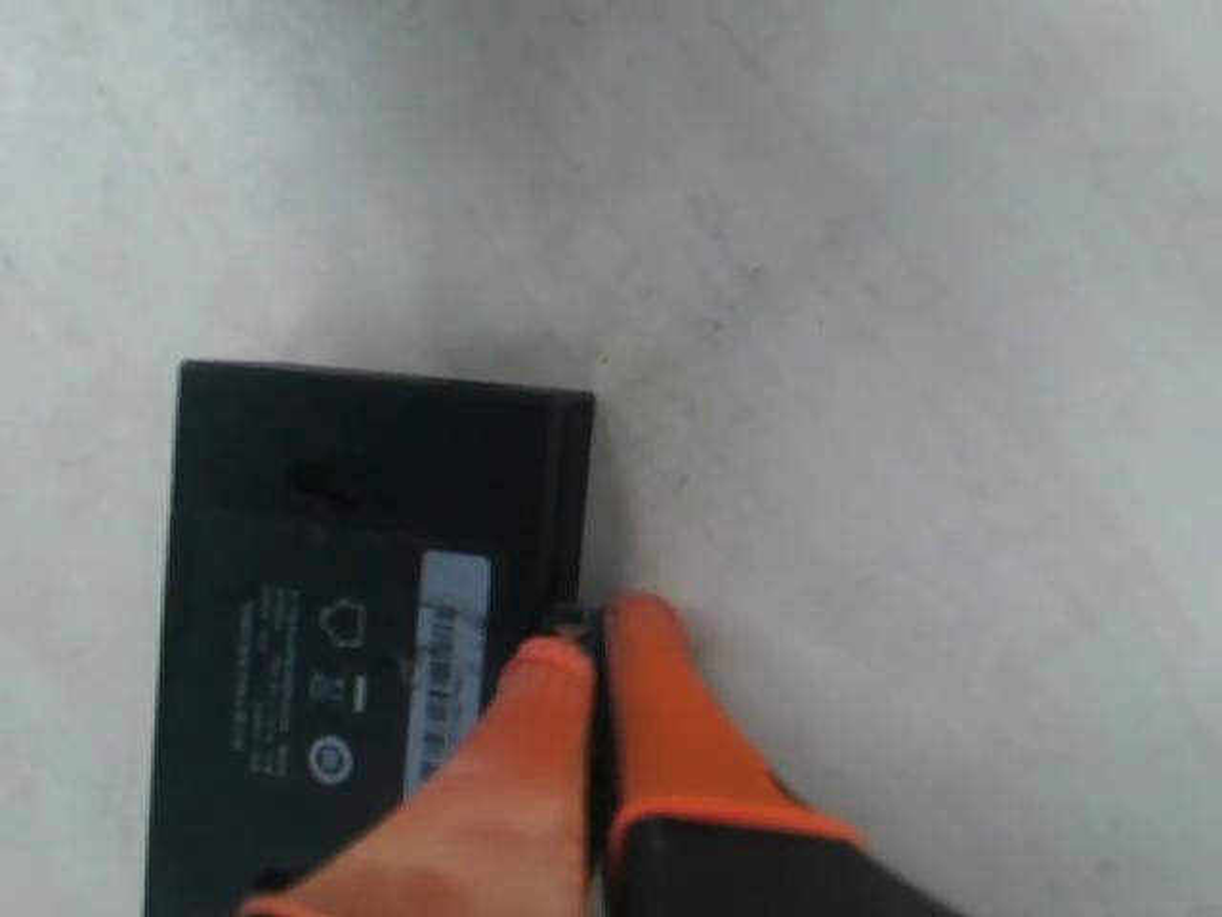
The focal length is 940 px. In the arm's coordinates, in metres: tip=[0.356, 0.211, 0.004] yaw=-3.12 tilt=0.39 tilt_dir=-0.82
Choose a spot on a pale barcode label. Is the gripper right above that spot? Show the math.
Pale barcode label: pixel (455, 652)
Going straight down, the gripper lands at: (635, 628)
Offset right in the picture ≈ -0.013 m
Offset up in the picture ≈ 0.006 m, ignoring height (the point only appears below the landing spot because of the viewpoint)
Picture right, in the arm's axes = (cos(yaw), sin(yaw)) = (cos(-3.12), sin(-3.12)) = (-1.000, -0.022)
Picture up, in the arm's axes = (-sin(yaw), cos(yaw)) = (0.022, -1.000)
Move = offset right × picture right + offset up × picture up = -0.013 × (-1.000, -0.022) + 0.006 × (0.022, -1.000) = (0.013, -0.006) m
Target = tip + move = (0.356, 0.211) + (0.013, -0.006) = (0.369, 0.205) m
Length of the move = √(0.013² + (-0.006)²) = 0.014 m
Lined up (within 0.02 m)? 0.014 < 0.02, so yes
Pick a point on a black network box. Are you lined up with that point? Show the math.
Black network box: pixel (289, 518)
Going straight down, the gripper lands at: (635, 628)
Offset right in the picture ≈ -0.035 m
Offset up in the picture ≈ 0.021 m
Picture right, in the arm's axes = (cos(yaw), sin(yaw)) = (cos(-3.12), sin(-3.12)) = (-1.000, -0.022)
Picture up, in the arm's axes = (-sin(yaw), cos(yaw)) = (0.022, -1.000)
Move = offset right × picture right + offset up × picture up = -0.035 × (-1.000, -0.022) + 0.021 × (0.022, -1.000) = (0.035, -0.020) m
Target = tip + move = (0.356, 0.211) + (0.035, -0.020) = (0.391, 0.191) m
Length of the move = √(0.035² + (-0.020)²) = 0.040 m
Lined up (within 0.02 m)? 0.040 ≥ 0.02, so no
